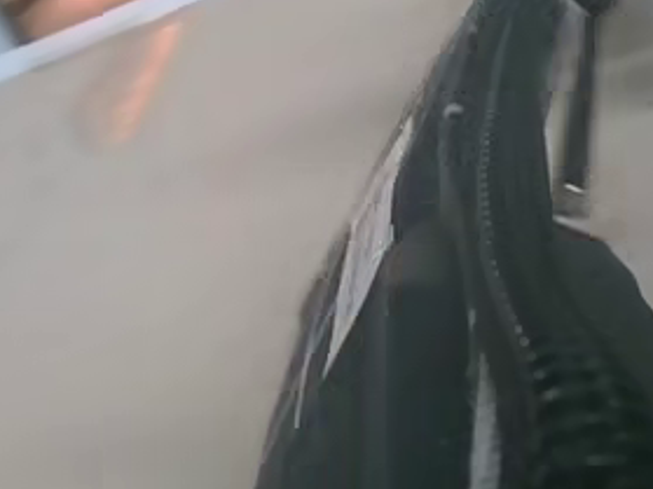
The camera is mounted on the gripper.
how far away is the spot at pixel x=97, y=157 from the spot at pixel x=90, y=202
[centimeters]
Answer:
Roughly 5.4 centimeters
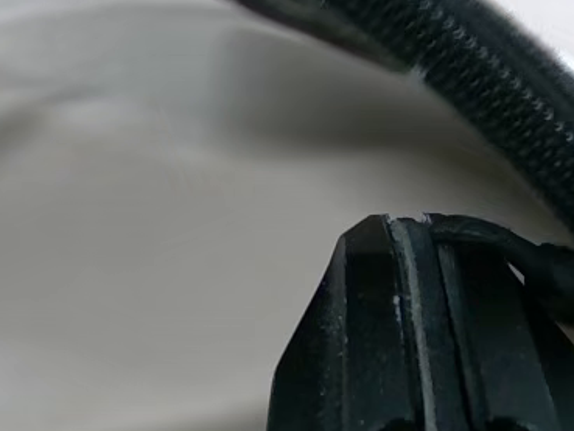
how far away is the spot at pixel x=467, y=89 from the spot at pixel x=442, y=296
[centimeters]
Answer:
Roughly 2.8 centimeters
